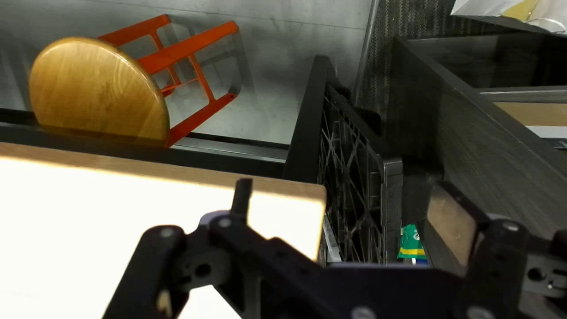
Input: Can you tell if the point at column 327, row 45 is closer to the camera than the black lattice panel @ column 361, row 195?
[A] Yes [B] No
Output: [B] No
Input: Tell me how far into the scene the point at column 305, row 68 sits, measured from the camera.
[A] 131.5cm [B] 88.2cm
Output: [A] 131.5cm
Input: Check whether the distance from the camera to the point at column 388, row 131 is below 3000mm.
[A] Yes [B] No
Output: [A] Yes
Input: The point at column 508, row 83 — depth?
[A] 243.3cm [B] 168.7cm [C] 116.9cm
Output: [C] 116.9cm
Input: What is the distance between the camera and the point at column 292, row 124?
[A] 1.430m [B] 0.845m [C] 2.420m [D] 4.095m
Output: [A] 1.430m
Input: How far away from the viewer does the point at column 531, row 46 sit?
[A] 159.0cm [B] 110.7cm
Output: [B] 110.7cm
